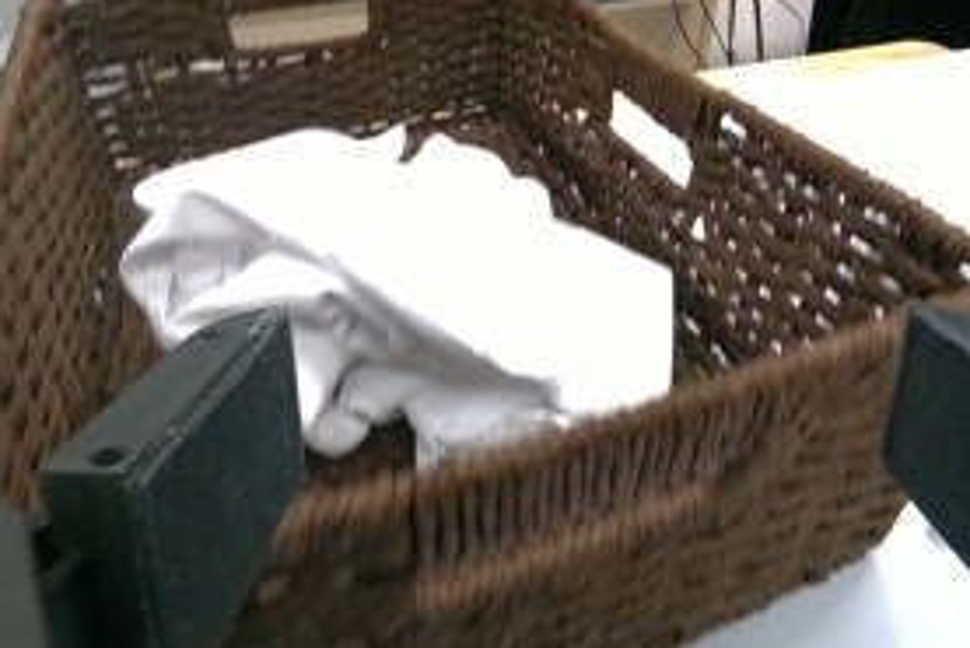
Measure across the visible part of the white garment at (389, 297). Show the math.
Physical span ≈ 19.6 cm
Opposite edges: (134, 297), (670, 297)
Span in the image = 670 − 134 = 536 px
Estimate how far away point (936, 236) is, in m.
0.219
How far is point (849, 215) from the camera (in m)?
0.246
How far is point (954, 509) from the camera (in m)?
0.085
